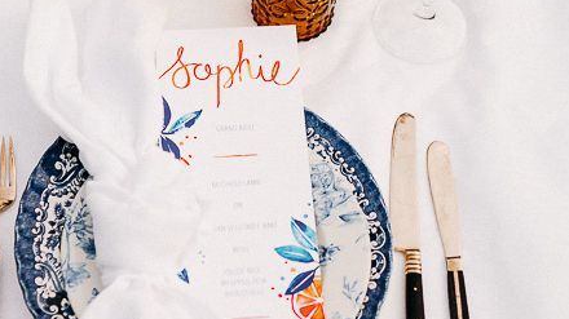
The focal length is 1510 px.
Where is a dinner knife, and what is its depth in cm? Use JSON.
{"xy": [407, 247], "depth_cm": 100.2}
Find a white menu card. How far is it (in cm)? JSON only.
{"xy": [250, 186], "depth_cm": 101.9}
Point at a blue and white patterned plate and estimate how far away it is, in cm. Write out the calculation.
Position in the image: (336, 233)
Edges: (16, 243), (391, 238)
Apparent span = √((391 - 16)² + (243 - 238)²) = 375 px
True span ≈ 24.9 cm
Distance from the camera = focal length · true span / apparent span = 1510 · 24.9 / 375 = 100.3 cm
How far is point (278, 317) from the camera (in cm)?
96.1
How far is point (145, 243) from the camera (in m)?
0.966
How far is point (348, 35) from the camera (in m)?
1.124
